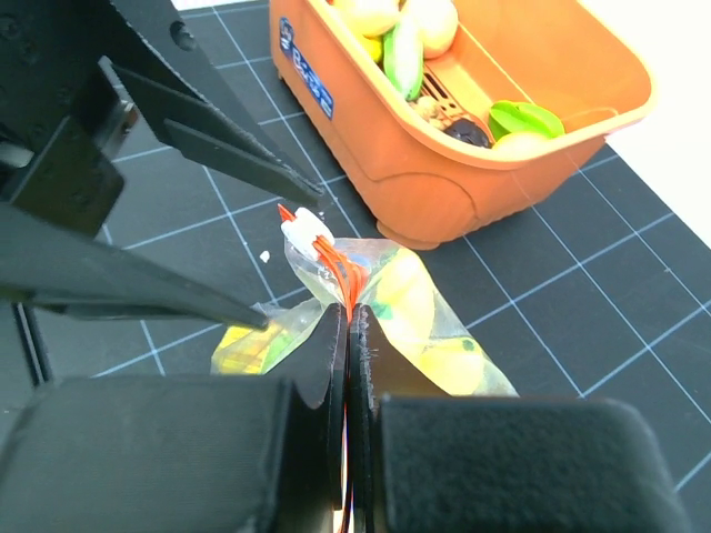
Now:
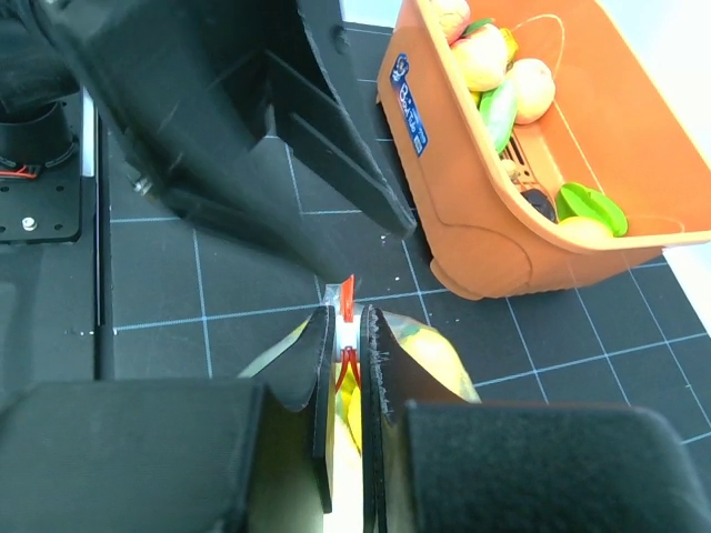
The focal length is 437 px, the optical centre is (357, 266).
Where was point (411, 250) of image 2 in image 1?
[354, 217]
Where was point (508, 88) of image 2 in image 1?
[406, 23]
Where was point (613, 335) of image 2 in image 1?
[582, 242]
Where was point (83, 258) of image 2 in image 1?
[7, 329]
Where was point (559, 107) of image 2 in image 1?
[466, 28]
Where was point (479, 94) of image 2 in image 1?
[380, 38]
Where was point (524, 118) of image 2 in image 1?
[434, 50]
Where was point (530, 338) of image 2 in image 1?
[499, 269]
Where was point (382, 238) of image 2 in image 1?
[321, 214]
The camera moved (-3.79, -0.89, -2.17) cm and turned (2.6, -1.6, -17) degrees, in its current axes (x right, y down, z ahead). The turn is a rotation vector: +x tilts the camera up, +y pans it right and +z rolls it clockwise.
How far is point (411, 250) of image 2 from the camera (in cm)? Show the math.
Same point in image 1: (354, 217)
Lens distortion: small
With the camera's turn undone = (354, 217) rotated by (-2.6, 1.6, 17) degrees = (378, 240)
Disparity in x = 378 - 411 = -33 px
Pixels from centre = 378 - 357 = 21 px
Depth = (focal length * move right - pixels from centre * move ahead) / disparity = (437 * (-3.79) - 21 * (-2.17)) / (-33) = (-1656.23 - (-45.57)) / (-33) = -1610.66 / (-33) = 48.8 cm
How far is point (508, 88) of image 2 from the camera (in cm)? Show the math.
Same point in image 1: (406, 23)
Lens distortion: small
With the camera's turn undone = (406, 23) rotated by (-2.6, 1.6, 17) degrees = (482, 73)
Disparity in x = 482 - 508 = -26 px
Pixels from centre = 482 - 357 = 125 px
Depth = (focal length * move right - pixels from centre * move ahead) / disparity = (437 * (-3.79) - 125 * (-2.17)) / (-26) = (-1656.23 - (-271.25)) / (-26) = -1384.98 / (-26) = 53.3 cm
